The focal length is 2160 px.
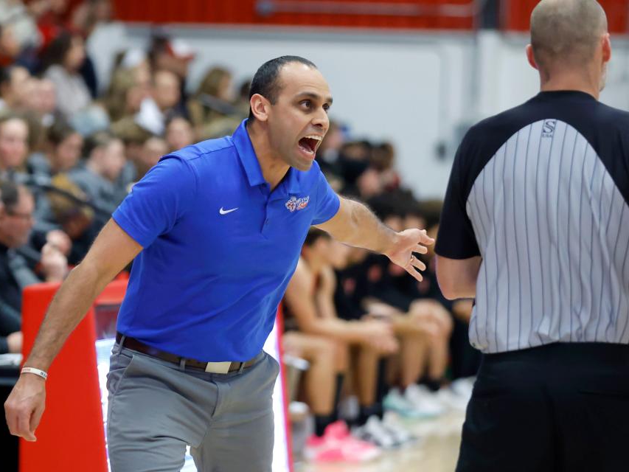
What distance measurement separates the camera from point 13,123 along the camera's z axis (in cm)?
1243

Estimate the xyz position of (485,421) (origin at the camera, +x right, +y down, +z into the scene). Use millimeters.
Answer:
(420, 455, 5302)

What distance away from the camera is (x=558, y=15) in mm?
5302

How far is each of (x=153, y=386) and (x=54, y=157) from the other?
8494 millimetres

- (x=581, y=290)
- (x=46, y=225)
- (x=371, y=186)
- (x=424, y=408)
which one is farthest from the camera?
(x=371, y=186)

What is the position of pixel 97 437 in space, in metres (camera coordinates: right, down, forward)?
(-0.73, 0.68, 7.24)

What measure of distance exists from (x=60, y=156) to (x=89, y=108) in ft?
10.6

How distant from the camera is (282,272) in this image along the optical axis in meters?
6.09

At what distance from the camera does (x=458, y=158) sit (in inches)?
217

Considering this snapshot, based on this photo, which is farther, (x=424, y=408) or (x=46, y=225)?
(x=424, y=408)

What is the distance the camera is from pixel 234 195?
228 inches

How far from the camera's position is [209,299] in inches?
229

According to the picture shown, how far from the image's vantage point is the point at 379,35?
24.6 m

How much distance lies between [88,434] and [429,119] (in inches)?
688

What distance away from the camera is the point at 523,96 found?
24020mm

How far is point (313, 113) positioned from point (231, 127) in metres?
11.1

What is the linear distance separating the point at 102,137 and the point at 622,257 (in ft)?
31.9

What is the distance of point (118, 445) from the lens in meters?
5.61

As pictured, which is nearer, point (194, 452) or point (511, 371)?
point (511, 371)

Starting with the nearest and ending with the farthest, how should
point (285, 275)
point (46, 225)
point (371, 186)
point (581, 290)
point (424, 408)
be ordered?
point (581, 290), point (285, 275), point (46, 225), point (424, 408), point (371, 186)

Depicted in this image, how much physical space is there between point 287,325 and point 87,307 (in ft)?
24.6

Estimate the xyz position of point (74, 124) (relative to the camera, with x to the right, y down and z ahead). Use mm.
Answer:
(-1849, -862, 16668)

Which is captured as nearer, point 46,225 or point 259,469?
point 259,469
